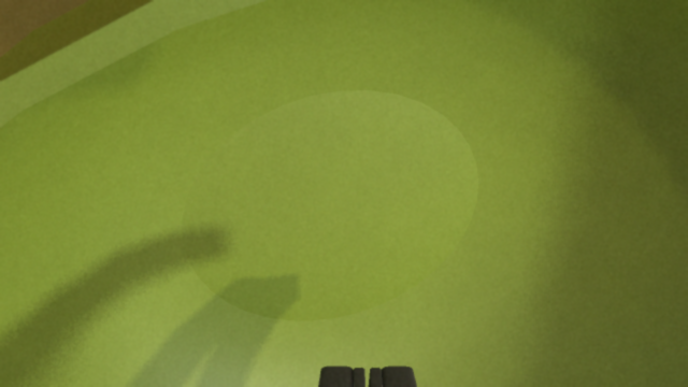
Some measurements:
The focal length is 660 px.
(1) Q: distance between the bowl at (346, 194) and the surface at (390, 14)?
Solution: 4.8cm.
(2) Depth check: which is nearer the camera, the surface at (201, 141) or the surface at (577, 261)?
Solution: The surface at (201, 141).
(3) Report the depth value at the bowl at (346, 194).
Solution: 15.2cm.
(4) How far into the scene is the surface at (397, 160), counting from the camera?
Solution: 14.9cm.
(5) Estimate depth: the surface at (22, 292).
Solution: 12.6cm.
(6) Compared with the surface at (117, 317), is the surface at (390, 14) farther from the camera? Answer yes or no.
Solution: No.
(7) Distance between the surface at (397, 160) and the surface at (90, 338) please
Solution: 7.9cm.
